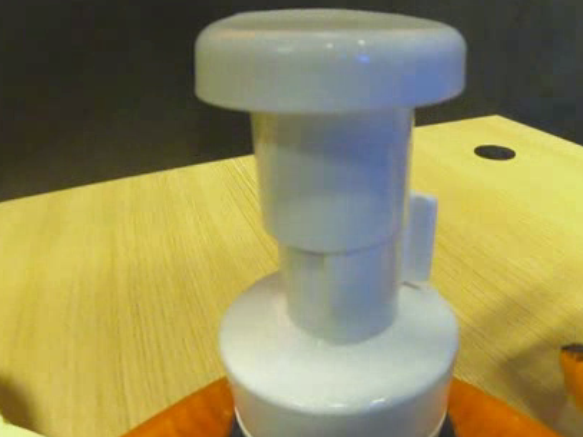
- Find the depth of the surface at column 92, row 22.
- 42.6 centimeters.
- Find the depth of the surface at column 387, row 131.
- 6.4 centimeters.
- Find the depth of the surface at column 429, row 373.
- 8.1 centimeters.
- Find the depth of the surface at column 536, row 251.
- 37.2 centimeters.
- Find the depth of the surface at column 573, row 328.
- 28.1 centimeters.
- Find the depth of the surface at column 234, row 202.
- 49.2 centimeters.
